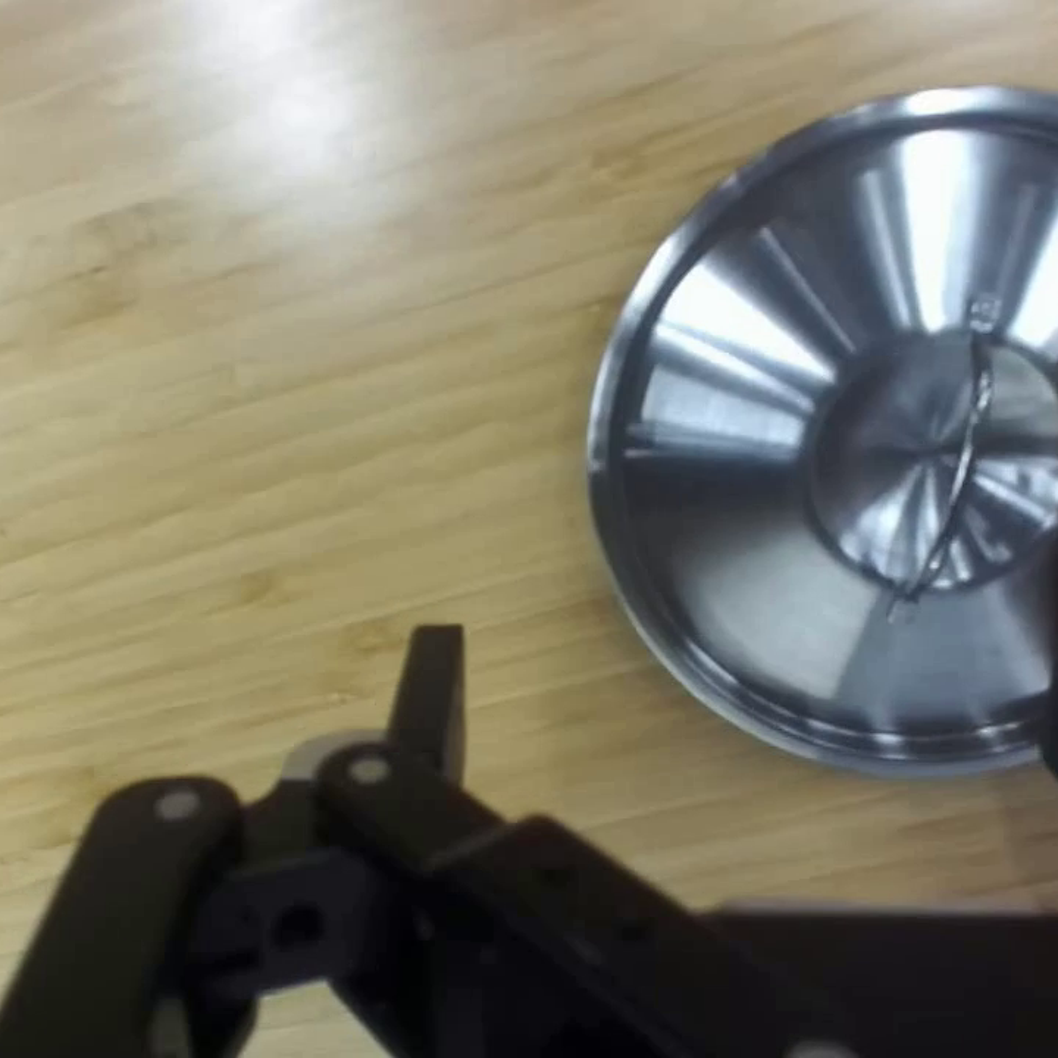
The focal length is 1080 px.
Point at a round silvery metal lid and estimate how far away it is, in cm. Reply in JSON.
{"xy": [933, 313], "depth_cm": 18.4}
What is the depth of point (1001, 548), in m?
0.196
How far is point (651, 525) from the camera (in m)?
0.198
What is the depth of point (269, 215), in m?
0.189
